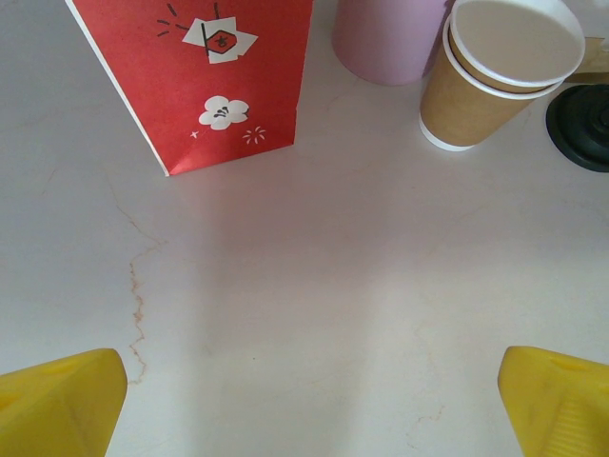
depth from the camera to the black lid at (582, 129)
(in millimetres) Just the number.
324
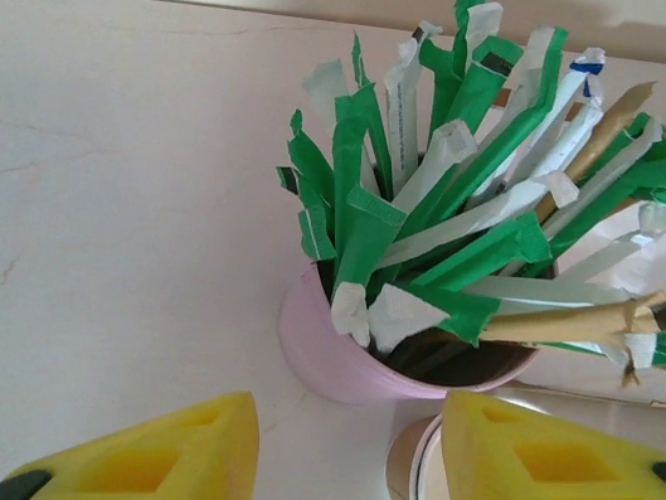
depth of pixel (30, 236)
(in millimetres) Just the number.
321
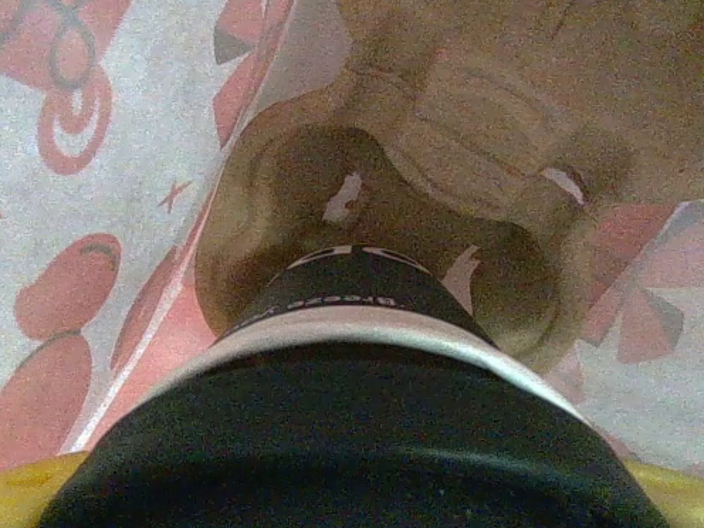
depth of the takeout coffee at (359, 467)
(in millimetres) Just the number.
53
